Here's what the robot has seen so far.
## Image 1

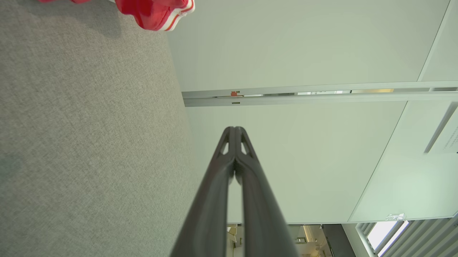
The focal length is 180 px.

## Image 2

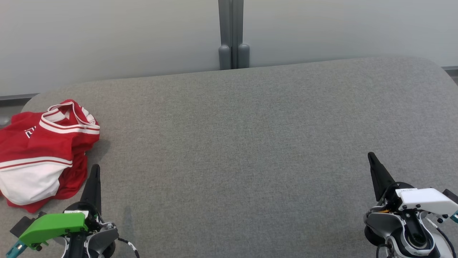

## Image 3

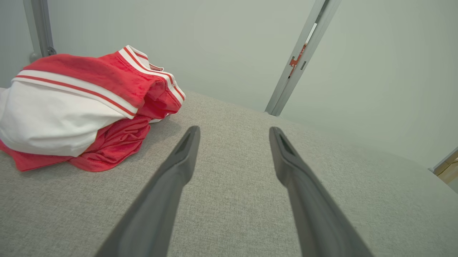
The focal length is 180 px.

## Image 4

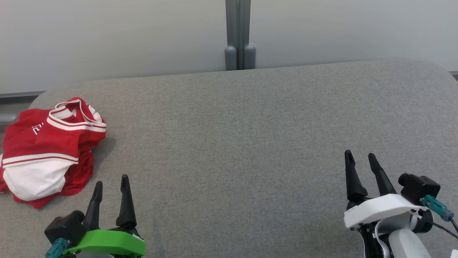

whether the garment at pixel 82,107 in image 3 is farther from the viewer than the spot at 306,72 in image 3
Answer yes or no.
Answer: no
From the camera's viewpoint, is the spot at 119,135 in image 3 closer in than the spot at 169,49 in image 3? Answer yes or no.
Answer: yes
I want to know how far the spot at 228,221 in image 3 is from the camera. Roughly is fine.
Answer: 0.20 meters, roughly.
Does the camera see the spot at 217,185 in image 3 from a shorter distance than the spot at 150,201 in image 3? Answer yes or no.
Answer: no
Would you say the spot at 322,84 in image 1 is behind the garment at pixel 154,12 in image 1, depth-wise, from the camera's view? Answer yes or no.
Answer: yes
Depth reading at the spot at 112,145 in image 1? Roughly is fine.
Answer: Looks like 0.19 meters.
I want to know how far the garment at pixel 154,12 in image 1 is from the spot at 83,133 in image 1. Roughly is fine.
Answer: Around 0.13 meters, point to point.
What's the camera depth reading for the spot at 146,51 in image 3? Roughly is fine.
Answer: Roughly 0.71 meters.
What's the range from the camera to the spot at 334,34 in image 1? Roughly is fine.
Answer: The spot at 334,34 in image 1 sits about 0.60 meters away.
